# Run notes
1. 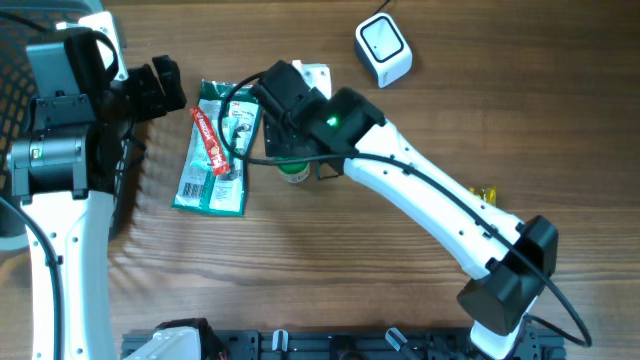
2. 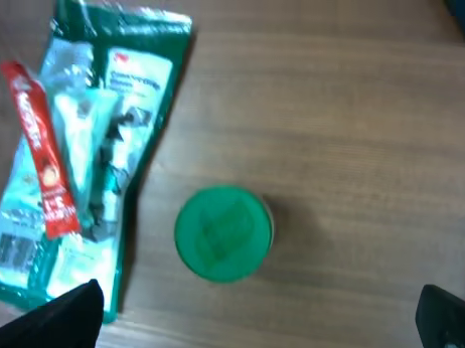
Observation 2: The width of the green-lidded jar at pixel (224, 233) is 6.5 cm.
